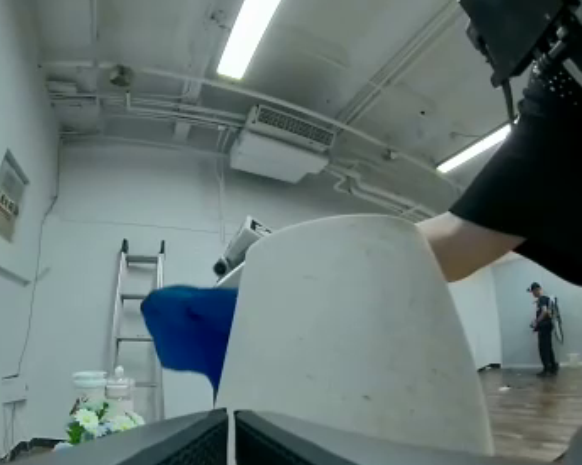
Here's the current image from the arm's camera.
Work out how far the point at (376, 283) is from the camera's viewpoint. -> 0.13 meters
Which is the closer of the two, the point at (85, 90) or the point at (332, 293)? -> the point at (332, 293)
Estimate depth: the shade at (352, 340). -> 0.11 meters
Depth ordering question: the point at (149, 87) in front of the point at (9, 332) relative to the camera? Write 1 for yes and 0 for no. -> 0
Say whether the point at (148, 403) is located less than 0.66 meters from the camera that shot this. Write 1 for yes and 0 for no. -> 0
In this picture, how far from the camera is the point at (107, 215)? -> 2.08 meters
